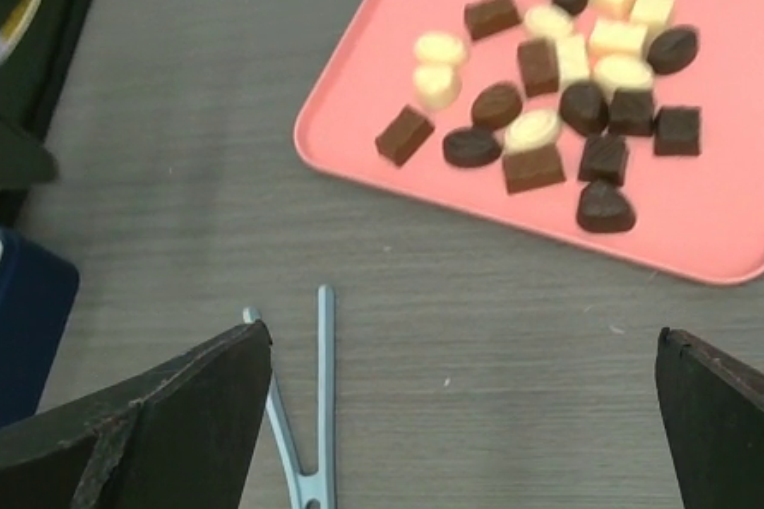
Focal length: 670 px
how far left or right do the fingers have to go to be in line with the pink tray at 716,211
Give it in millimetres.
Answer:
right: 139
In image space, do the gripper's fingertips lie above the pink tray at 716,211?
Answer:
no
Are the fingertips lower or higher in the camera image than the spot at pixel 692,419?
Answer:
higher
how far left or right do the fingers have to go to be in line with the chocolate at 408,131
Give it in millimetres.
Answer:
left: 36
